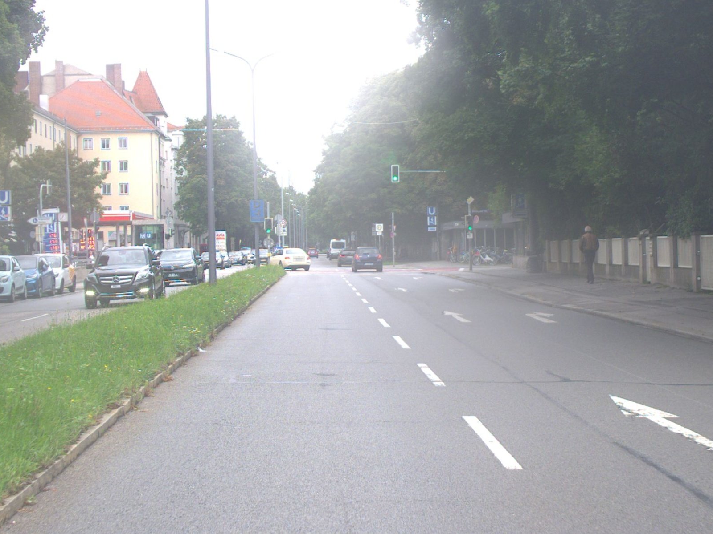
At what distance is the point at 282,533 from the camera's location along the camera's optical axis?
818 centimetres

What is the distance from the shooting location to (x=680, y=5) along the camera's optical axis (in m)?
24.4

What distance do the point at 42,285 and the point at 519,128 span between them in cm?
1812

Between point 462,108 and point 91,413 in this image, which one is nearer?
point 91,413

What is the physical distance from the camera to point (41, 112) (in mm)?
50890

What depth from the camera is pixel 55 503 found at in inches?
354

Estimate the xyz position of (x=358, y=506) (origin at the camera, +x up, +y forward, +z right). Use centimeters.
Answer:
(-142, 910, 1)

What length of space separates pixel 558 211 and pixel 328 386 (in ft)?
164

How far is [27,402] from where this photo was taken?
10452 mm

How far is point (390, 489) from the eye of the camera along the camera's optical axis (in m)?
9.67

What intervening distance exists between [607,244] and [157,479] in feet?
136

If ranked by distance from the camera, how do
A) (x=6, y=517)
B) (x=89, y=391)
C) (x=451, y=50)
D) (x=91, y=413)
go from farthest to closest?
(x=451, y=50), (x=89, y=391), (x=91, y=413), (x=6, y=517)

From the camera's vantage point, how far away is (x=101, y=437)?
11.4m

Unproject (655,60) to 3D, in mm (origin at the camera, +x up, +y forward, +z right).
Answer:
(4247, 31648, 6174)

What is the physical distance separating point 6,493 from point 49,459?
42.5 inches

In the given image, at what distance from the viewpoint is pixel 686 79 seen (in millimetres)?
31600

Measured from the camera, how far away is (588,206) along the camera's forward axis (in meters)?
58.4

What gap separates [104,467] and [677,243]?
3714cm

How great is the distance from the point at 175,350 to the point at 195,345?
1426mm

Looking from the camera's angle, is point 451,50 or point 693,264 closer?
point 693,264

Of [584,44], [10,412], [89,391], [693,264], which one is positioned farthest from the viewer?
[693,264]

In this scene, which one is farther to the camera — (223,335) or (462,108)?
(462,108)

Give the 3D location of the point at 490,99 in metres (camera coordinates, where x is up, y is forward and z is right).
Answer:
(6.67, 61.03, 5.34)
